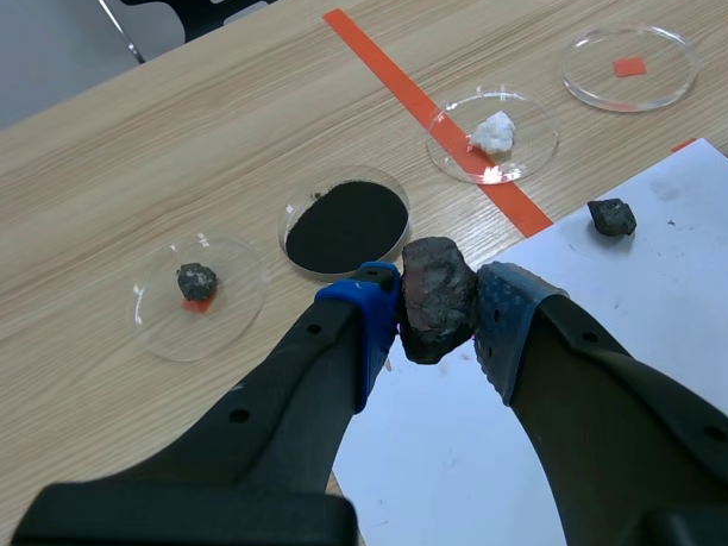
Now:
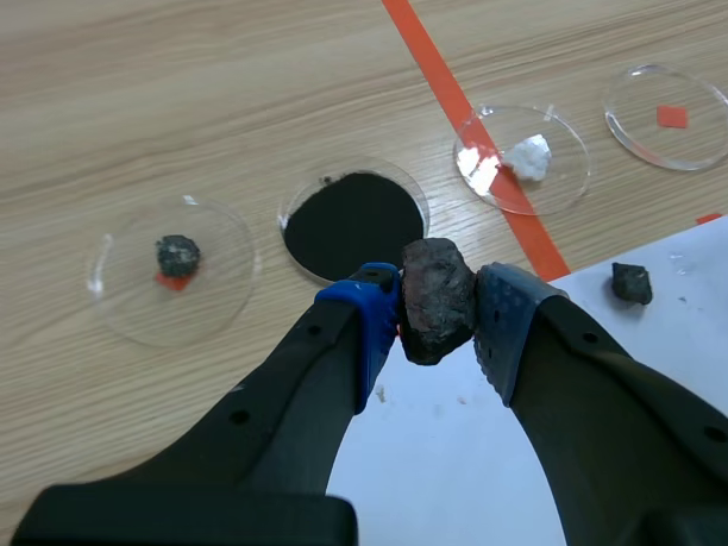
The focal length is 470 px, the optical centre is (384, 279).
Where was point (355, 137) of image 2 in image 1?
[337, 156]
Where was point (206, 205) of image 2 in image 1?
[218, 238]
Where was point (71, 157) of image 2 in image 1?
[109, 226]
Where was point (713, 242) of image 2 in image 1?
[692, 165]
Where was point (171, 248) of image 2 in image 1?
[189, 273]
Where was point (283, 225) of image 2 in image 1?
[284, 240]
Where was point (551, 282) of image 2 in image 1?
[535, 237]
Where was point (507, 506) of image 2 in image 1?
[524, 444]
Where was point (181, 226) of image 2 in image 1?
[199, 259]
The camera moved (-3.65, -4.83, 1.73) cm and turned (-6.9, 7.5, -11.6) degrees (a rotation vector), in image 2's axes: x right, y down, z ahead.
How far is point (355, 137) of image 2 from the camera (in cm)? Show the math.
In image 1: (337, 156)
Lens distortion: small
Without the rotation = (337, 156) rotated by (6.9, -7.5, 11.6) degrees = (304, 77)
Parallax in y = 77 - 137 = -60 px
Pixels from centre = 77 - 279 = -202 px
Depth = (focal length * move down - pixels from centre * move ahead) / parallax = (470 * (-4.83) - (-202) * 1.73) / (-60) = (-2270.1 - (-349.46)) / (-60) = -1920.64 / (-60) = 32.0 cm
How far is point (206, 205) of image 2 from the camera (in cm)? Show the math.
In image 1: (218, 238)
Lens distortion: small
Without the rotation = (218, 238) rotated by (6.9, -7.5, 11.6) degrees = (159, 134)
Parallax in y = 134 - 205 = -71 px
Pixels from centre = 134 - 279 = -145 px
Depth = (focal length * move down - pixels from centre * move ahead) / parallax = (470 * (-4.83) - (-145) * 1.73) / (-71) = (-2270.1 - (-250.85)) / (-71) = -2019.25 / (-71) = 28.4 cm
